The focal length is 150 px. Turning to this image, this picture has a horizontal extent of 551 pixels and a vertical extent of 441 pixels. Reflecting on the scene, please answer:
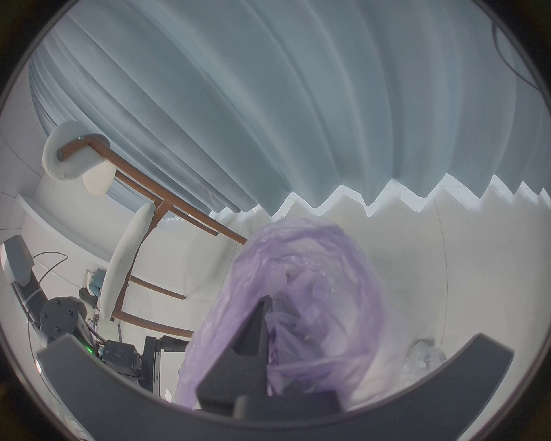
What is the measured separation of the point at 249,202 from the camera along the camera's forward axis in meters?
0.72

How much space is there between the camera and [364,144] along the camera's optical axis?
255mm

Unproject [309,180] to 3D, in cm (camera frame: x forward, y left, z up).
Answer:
(44.0, -10.6, 12.6)

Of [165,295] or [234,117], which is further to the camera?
[165,295]

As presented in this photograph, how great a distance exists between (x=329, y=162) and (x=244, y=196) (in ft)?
1.35

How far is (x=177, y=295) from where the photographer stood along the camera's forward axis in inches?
27.26

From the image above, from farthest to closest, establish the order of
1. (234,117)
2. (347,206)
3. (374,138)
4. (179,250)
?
(179,250)
(347,206)
(234,117)
(374,138)

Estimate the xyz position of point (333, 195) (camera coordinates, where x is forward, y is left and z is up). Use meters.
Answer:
(0.527, -0.218, 0.098)

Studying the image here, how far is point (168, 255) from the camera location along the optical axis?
3.581 ft

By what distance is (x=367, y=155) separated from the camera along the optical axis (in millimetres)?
275

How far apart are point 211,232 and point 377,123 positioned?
86.8 cm

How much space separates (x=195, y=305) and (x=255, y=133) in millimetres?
836

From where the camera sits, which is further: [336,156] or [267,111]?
[336,156]

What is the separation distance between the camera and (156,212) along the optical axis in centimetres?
36.8

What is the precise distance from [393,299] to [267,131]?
510 mm

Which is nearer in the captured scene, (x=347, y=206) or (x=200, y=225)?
(x=347, y=206)

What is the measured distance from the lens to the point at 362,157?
29.1 cm

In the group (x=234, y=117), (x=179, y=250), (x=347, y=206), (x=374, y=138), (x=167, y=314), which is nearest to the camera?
(x=374, y=138)

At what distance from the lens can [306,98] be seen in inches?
10.85

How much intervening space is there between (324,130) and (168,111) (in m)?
0.41

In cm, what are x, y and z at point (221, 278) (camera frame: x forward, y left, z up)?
(64.9, 24.7, -27.0)

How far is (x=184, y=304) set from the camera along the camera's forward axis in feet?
2.34

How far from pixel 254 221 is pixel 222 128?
44.0 centimetres
